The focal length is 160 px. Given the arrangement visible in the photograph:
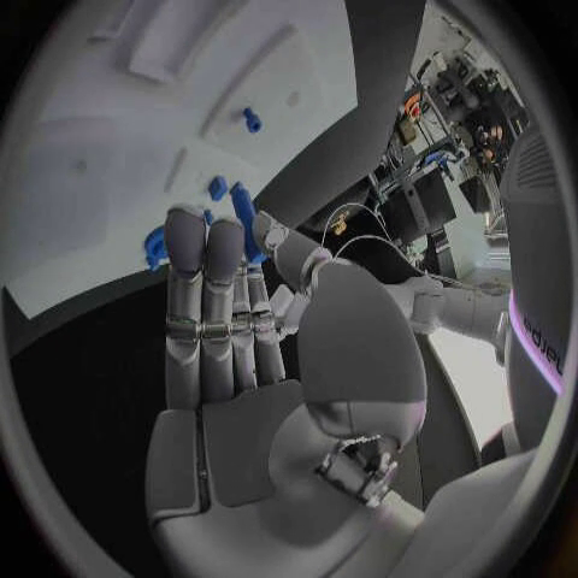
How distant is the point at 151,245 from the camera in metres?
0.179

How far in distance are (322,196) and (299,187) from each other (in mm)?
191

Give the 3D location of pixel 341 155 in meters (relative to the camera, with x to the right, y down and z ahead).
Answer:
(0.129, -0.238, 0.306)

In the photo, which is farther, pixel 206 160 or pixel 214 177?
pixel 214 177

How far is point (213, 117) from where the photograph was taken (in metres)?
0.105

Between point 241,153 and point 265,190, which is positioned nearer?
point 241,153

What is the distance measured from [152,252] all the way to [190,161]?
0.429ft

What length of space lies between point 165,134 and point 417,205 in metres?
1.252

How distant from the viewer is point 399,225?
98.3 cm

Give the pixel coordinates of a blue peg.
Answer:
(246, 219)

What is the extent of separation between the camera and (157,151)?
9.5 centimetres

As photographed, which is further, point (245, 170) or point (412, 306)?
point (412, 306)

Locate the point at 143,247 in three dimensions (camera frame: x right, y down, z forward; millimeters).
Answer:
(-207, -48, 184)

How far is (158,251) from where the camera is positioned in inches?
7.68

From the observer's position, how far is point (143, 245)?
0.180 m

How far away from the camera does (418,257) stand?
170.1cm

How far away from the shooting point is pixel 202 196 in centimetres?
18.9

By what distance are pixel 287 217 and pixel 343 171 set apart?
8.24 inches
